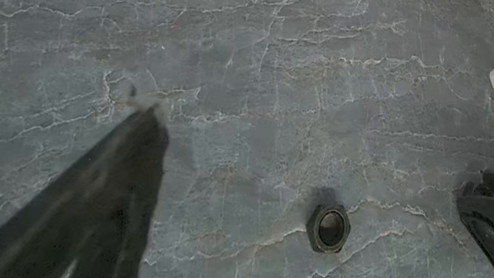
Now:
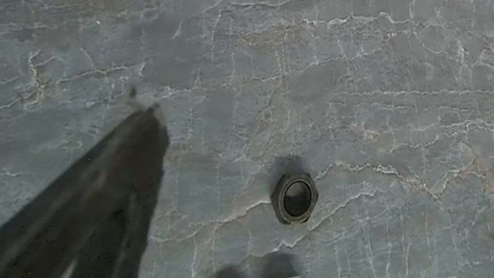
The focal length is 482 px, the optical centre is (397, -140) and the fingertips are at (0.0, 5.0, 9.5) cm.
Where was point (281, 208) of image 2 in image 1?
[316, 237]
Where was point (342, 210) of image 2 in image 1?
[372, 246]
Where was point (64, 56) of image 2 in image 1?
[133, 76]
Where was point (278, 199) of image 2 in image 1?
[313, 228]
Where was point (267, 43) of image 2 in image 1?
[308, 77]
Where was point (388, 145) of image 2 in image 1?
[417, 186]
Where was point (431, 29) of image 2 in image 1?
[459, 75]
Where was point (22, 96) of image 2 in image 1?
[96, 110]
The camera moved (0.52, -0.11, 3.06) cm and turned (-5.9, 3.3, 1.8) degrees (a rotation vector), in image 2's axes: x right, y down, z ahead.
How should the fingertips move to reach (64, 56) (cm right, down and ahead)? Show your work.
Match in image 1: (133, 76)
Lens distortion: small
Without the rotation = (133, 76) rotated by (5.9, -3.3, -1.8) degrees = (114, 33)
Disparity in x = 114 − 64 = 50 px
Pixels from centre = 114 − 397 = -283 px
Depth = (focal length × move right − pixels from centre × move ahead) ÷ disparity = (482 × 0.52 − (-283) × 3.06) ÷ 50 = (250.64 − (-865.98)) ÷ 50 = 1116.62 ÷ 50 = 22.3 cm
Right of the camera ≈ -15.4 cm
Down from the camera ≈ 8.5 cm
From the fingertips = (right, down, depth) − fingertips = (-15.4, 8.5, 22.3) − (0.0, 5.0, 9.5) = (-15.4, 3.5, 12.8) cm
Between the fingers? no
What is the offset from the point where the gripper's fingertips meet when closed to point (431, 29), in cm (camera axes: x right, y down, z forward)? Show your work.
Match in image 1: (459, 75)
Lens distortion: small, but non-square pixels can throw off triangulation
Estimated depth ≈ 33.0 cm
Right of the camera ≈ 2.3 cm
Down from the camera ≈ 10.8 cm
From the fingertips = (right, down, depth) − fingertips = (2.3, 10.8, 33.0) − (0.0, 5.0, 9.5) = (2.3, 5.8, 23.5) cm
Between the fingers? no
